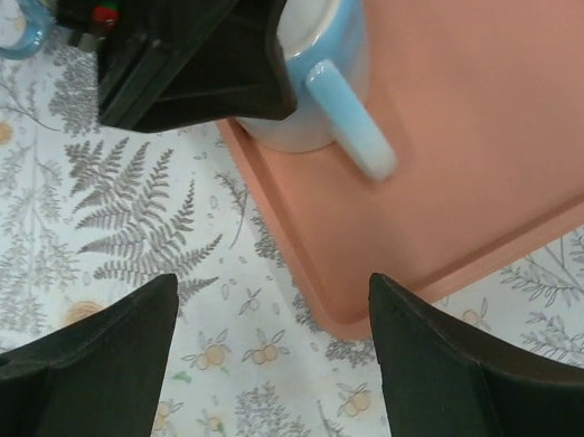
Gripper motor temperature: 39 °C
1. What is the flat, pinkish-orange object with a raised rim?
It is a tray.
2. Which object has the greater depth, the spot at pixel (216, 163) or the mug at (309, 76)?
spot at pixel (216, 163)
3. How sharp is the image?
The image is somewhat soft, with fine details slightly blurred.
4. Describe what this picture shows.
A black gripper is next to a light blue mug on a pinkish-orange tray, which rests on a white surface printed with ferns and other plants.
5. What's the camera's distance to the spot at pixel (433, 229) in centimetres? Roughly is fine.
25
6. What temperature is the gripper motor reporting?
39 °C
